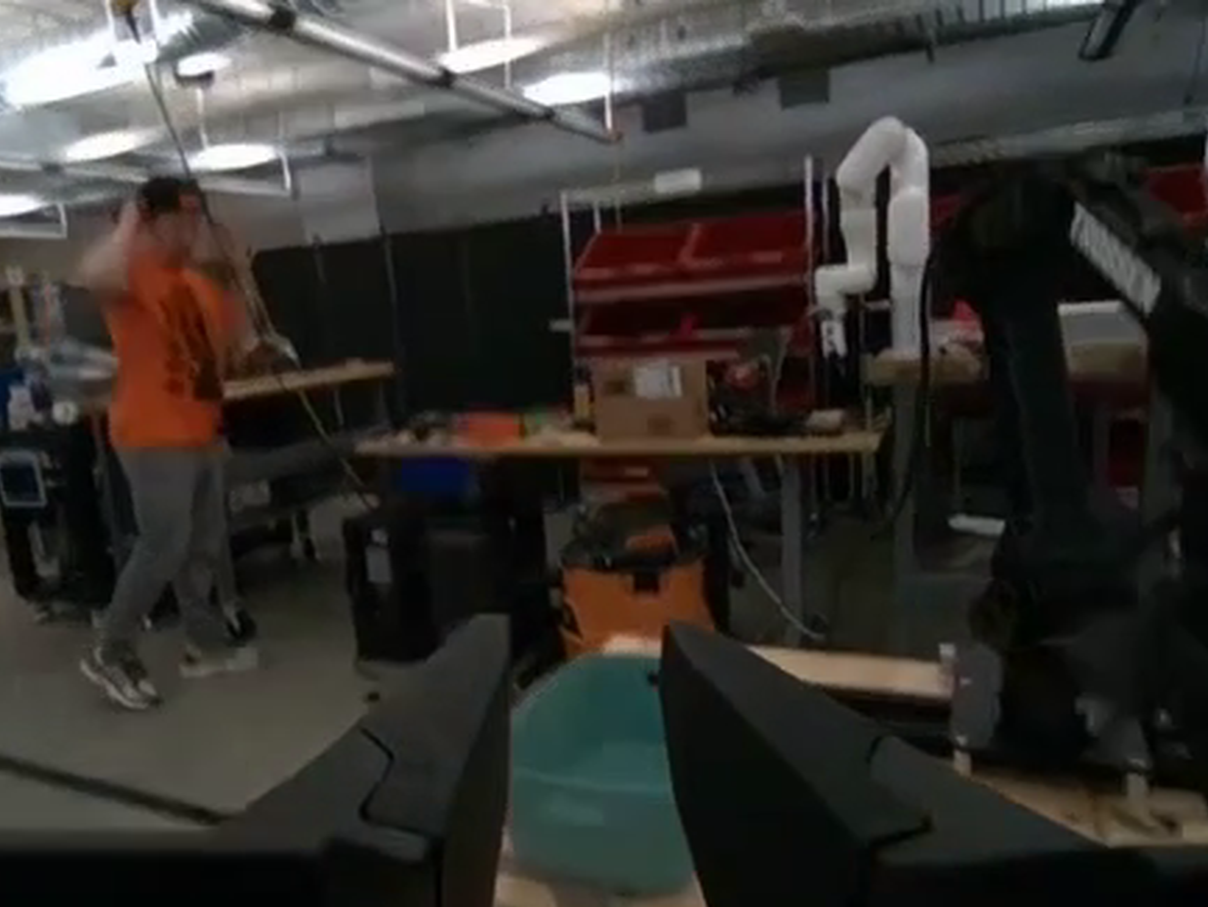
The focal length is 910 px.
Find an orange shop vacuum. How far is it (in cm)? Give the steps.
Location: (634, 567)
Edges: (561, 583), (705, 567)
Size in pixels = √((705 - 561)² + (583 - 567)²) = 145 px
Physical size ≈ 45.0 cm
Distance from the camera = focal length × physical size / size in pixels = 910 × 45.0 / 145 = 282.4 cm
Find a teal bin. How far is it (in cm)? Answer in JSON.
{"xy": [598, 835], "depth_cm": 53.4}
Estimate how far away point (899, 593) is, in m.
2.657
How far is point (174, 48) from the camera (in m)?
4.445
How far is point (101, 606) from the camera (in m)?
3.971
